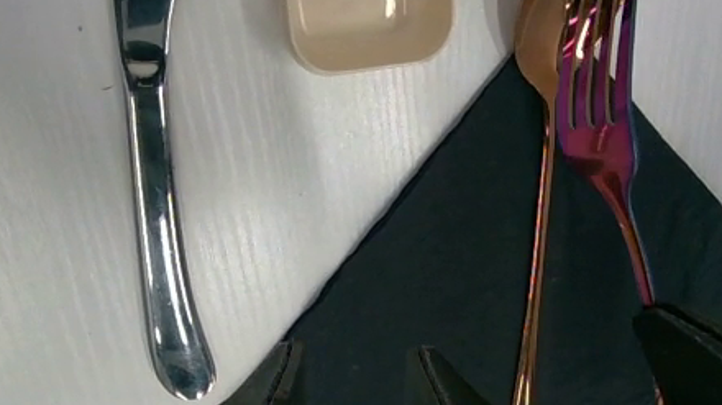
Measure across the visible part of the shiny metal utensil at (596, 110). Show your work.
True size: about 2.2 cm
Endpoints: (556, 113), (630, 109)
Size in the image = sqrt((630 - 556)^2 + (113 - 109)^2) = 74 px
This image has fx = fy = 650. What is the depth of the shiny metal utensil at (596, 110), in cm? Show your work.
Distance from the camera = focal length * true size / size in the image = 650 * 2.2 / 74 = 19.3 cm
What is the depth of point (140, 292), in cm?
21.0
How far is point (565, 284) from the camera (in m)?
0.26
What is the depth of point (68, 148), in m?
0.18
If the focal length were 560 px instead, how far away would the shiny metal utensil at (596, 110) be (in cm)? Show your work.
Distance from the camera = focal length * true size / size in the image = 560 * 2.2 / 74 = 16.6 cm
